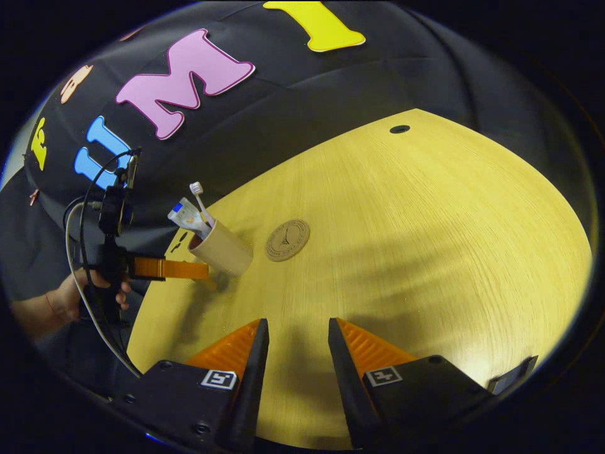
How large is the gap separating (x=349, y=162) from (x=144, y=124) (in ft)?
1.955

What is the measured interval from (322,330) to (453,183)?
0.911 ft

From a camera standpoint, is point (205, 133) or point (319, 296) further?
point (205, 133)

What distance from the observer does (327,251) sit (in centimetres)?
27.5

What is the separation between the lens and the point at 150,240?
784 mm

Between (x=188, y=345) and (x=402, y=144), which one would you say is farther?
(x=402, y=144)

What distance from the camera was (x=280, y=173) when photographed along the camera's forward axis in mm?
571

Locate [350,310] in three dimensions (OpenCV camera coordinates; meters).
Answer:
(0.053, 0.100, 0.196)

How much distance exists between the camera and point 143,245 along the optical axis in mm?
789

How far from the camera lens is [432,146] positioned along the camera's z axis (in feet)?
0.984

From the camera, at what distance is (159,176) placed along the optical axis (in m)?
0.554

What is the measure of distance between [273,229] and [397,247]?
23.5cm

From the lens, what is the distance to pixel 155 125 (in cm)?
40.6

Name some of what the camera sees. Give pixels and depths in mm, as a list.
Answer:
- cup (220, 248): 315 mm

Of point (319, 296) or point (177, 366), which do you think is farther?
point (319, 296)

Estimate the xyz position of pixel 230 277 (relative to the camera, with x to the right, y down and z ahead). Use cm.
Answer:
(-13.3, 10.6, 34.9)

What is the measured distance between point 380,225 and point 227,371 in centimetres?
24.7

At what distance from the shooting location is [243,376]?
7.1 cm
